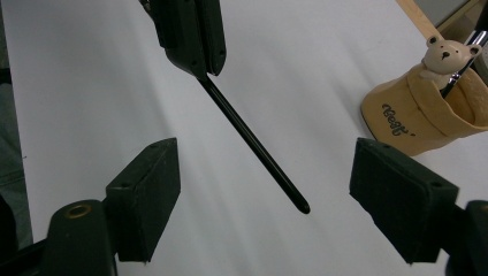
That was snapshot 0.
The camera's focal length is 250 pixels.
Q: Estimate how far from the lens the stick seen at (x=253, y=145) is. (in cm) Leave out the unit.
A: 12.5
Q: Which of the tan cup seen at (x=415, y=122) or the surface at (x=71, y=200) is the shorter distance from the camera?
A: surface at (x=71, y=200)
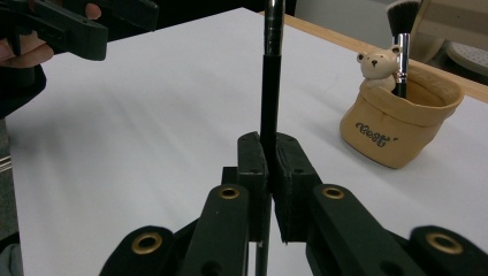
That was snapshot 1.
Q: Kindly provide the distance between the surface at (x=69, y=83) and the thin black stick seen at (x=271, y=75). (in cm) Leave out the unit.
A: 39.7
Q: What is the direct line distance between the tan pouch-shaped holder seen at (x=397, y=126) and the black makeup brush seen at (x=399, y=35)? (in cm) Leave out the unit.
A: 8.9
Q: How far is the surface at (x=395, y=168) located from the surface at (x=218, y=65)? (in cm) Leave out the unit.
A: 29.1
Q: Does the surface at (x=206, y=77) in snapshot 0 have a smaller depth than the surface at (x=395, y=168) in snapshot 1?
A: Yes
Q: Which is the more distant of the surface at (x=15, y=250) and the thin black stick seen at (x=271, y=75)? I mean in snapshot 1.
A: surface at (x=15, y=250)
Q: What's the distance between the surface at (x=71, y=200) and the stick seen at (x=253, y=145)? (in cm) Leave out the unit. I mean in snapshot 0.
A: 13.3
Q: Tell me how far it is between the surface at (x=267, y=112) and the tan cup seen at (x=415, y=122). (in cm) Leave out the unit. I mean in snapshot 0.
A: 13.1
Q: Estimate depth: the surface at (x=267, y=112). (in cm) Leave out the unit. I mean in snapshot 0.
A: 24.0
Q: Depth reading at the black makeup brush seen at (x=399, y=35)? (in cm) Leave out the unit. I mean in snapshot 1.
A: 23.2
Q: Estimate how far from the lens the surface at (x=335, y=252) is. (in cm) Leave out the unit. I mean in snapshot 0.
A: 20.1
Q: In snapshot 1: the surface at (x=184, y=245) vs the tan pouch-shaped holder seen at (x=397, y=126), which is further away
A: tan pouch-shaped holder seen at (x=397, y=126)
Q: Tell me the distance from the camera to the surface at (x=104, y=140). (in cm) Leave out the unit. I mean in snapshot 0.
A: 18.8
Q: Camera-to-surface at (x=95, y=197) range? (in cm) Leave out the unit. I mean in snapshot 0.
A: 17.1
